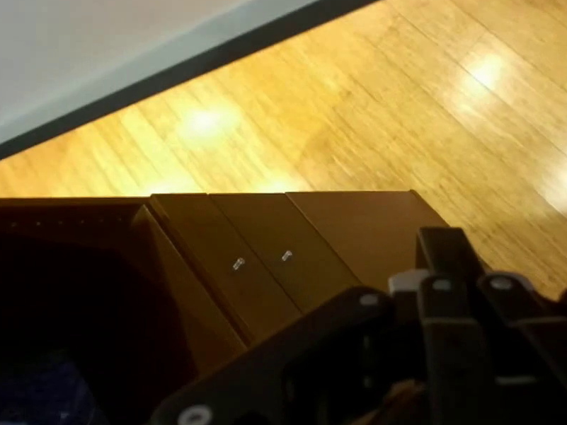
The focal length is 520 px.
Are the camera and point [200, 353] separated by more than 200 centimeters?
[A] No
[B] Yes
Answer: [A]
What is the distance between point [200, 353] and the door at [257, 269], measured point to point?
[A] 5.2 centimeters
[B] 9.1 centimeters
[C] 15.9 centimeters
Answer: [C]
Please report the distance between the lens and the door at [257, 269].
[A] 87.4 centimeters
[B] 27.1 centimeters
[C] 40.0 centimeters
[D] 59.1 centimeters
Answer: [A]
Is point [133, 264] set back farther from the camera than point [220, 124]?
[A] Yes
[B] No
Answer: [B]
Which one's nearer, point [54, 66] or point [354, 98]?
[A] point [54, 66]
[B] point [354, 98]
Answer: [A]
